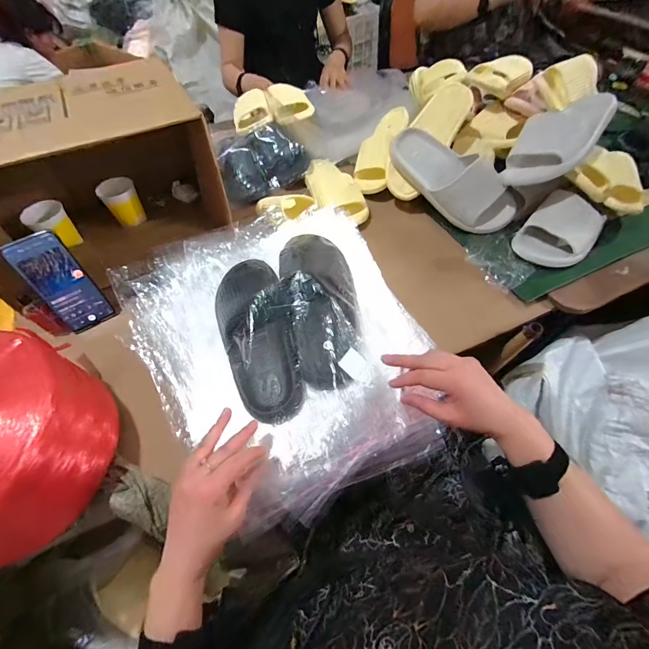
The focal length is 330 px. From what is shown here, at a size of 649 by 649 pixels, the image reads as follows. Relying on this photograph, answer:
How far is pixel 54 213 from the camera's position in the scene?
63.7cm

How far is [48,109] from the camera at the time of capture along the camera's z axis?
52.0 cm

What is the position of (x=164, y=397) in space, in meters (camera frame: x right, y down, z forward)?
(-0.231, 0.105, 0.477)

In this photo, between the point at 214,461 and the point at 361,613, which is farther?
the point at 214,461

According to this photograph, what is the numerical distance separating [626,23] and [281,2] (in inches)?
45.33

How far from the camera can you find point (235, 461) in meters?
0.374

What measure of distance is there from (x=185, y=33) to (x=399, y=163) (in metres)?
2.204

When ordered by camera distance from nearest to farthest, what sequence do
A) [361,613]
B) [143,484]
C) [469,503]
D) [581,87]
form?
[361,613], [143,484], [469,503], [581,87]

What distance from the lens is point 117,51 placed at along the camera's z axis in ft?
6.736

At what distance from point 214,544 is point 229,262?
426 millimetres

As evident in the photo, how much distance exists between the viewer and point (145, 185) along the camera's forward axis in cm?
75.3

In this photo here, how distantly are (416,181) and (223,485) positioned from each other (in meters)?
0.646

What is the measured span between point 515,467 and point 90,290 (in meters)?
0.678

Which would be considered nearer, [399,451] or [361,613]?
[361,613]

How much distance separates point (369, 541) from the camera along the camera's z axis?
0.417 metres

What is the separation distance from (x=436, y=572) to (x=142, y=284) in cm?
54.7

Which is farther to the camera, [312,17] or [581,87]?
[312,17]

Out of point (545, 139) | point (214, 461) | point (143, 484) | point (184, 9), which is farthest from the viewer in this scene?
point (184, 9)

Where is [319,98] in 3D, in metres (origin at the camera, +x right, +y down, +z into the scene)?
(-0.017, -0.699, 1.023)

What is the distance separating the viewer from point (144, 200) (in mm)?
763

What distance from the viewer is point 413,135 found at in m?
0.668

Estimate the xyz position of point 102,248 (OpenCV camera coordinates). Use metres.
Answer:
(-0.435, -0.148, 0.649)

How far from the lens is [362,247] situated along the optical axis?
1.896 ft
